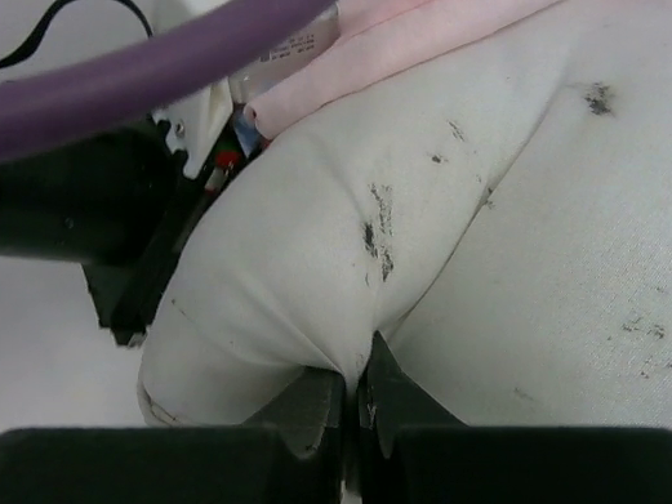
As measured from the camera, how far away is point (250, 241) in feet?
0.389

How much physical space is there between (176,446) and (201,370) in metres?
0.087

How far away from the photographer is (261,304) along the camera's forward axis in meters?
0.113

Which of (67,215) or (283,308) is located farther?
(67,215)

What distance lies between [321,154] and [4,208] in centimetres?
10.3

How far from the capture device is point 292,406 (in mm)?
88

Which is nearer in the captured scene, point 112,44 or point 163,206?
point 163,206

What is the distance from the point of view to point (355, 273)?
0.393ft

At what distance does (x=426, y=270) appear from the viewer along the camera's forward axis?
0.439 feet

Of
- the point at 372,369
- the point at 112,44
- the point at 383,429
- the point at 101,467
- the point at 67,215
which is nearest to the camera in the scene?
the point at 101,467

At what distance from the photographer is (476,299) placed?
13.3 centimetres

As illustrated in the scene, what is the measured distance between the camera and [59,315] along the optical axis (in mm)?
338

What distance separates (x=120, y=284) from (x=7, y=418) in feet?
0.574

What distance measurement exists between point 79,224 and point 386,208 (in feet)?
0.363

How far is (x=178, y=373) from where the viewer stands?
0.392 ft

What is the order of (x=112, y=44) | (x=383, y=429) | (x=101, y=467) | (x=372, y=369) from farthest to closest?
1. (x=112, y=44)
2. (x=372, y=369)
3. (x=383, y=429)
4. (x=101, y=467)

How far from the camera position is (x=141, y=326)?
0.206 metres

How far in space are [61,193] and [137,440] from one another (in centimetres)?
15.8

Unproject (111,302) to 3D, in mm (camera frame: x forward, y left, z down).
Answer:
(203, 89, 20)

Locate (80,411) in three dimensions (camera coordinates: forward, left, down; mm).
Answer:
(302, 151, 95)

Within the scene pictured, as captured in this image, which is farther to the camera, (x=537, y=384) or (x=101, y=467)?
(x=537, y=384)

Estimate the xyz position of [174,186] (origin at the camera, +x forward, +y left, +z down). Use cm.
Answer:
(18.7, 5.8, -2.4)

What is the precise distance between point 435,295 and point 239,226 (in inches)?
2.17
